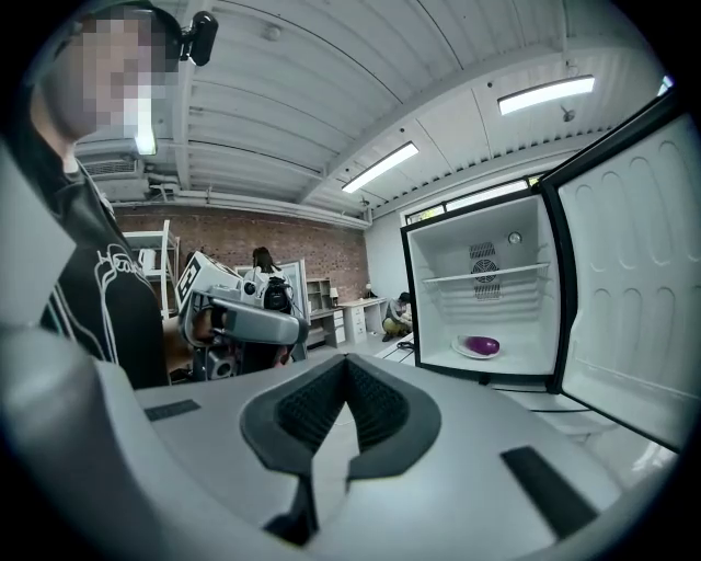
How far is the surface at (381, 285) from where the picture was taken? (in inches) 155.8 inches
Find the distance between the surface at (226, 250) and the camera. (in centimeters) 221.1 centimeters
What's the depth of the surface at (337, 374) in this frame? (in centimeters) 9.3 centimeters
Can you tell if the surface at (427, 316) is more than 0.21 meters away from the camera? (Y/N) Y
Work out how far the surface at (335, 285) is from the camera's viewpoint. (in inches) 139.2 inches
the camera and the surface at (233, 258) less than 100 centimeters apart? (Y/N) N
